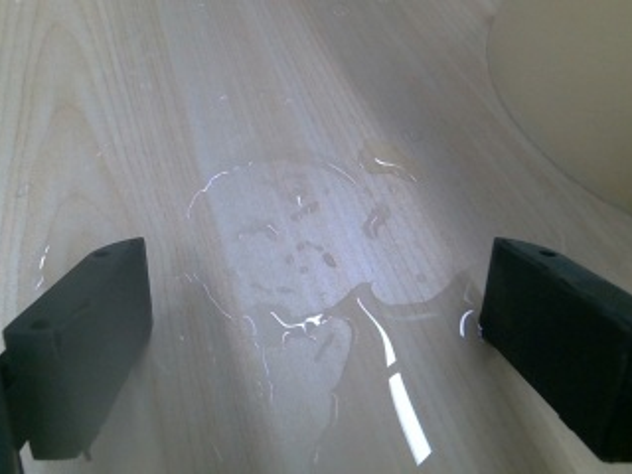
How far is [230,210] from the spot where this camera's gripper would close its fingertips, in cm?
2.7

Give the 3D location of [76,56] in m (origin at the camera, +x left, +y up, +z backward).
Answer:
(0.084, 0.063, -0.143)

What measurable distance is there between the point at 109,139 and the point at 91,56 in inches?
1.60

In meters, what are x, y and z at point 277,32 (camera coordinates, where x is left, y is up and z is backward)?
(0.014, 0.074, -0.155)

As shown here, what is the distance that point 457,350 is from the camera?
10.3 centimetres

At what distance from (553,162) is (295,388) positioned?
9.9 cm

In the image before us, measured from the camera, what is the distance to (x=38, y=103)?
0.131m

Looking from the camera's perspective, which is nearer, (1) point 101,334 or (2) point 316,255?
(1) point 101,334

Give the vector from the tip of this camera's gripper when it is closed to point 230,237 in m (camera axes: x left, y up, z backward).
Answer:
(0.022, 0.006, 0.000)

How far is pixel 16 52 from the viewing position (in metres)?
0.142

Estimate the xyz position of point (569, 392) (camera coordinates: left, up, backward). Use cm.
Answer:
(-4.1, -2.5, -7.4)

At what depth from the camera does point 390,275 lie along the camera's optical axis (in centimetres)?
11.1

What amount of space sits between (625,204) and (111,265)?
5.16 inches

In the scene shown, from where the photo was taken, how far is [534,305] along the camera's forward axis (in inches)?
3.14

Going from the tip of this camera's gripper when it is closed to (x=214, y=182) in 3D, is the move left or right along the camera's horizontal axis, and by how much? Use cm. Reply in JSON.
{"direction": "left", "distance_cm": 2.8}

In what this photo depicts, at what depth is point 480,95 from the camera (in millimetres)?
145

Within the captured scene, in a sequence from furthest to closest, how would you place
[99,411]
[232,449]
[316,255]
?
[316,255] → [232,449] → [99,411]

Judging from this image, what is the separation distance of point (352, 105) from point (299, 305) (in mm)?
70

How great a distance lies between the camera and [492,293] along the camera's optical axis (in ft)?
0.296

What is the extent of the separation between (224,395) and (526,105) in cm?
12.0

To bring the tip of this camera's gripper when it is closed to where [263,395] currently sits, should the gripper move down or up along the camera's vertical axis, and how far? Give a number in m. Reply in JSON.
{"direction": "down", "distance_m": 0.029}

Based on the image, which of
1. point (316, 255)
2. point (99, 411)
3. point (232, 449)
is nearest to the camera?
point (99, 411)

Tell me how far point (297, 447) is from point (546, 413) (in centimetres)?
5.5

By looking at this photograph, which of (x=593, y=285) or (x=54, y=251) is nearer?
(x=593, y=285)

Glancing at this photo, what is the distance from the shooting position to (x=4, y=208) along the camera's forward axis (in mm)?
112

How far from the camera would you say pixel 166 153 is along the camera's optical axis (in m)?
0.125

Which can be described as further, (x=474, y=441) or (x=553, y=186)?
(x=553, y=186)
